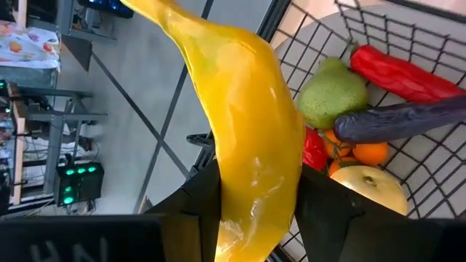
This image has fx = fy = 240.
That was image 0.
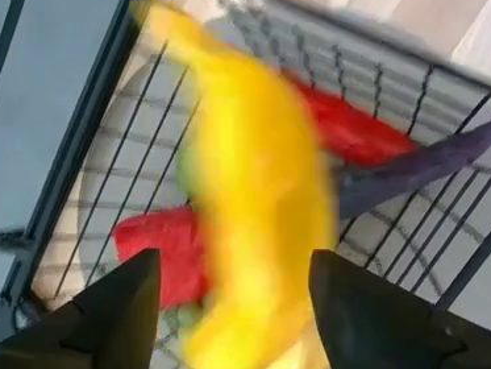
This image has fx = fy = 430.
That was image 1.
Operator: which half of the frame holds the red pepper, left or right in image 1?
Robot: left
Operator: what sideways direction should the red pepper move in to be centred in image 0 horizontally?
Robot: left
